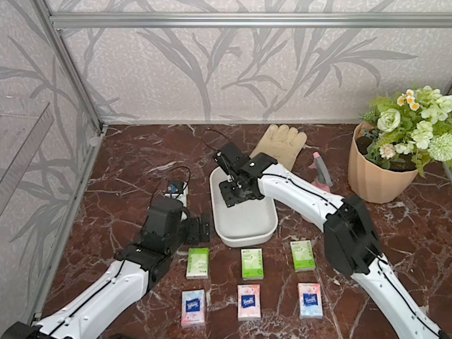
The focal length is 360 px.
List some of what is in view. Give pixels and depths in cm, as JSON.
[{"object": "pink blue Tempo pack", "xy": [193, 302], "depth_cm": 82.2}, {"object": "pink Tempo pack", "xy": [248, 294], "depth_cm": 83.6}, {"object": "artificial green white flowers", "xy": [390, 129], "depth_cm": 86.0}]
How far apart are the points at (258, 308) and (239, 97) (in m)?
0.66
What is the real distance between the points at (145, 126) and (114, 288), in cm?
77.4
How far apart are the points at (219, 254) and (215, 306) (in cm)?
13.2
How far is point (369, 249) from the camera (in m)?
0.65
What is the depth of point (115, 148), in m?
1.16
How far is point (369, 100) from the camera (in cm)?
121.4
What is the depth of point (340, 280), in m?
0.89
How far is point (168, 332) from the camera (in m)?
0.81
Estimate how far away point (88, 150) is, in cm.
121.7
